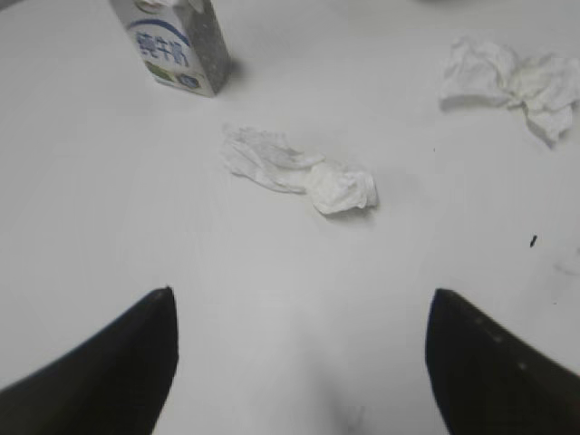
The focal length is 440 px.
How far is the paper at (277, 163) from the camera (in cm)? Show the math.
True size ≈ 12.8 cm
Edges: (224, 140), (375, 205)
Size in the image = √((375 − 224)² + (205 − 140)²) = 164 px
Depth = focal length × true size / size in the image = 440 × 12.8 / 164 = 34.3 cm
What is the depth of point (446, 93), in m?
0.352
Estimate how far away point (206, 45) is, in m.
0.325
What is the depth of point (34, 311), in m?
0.316
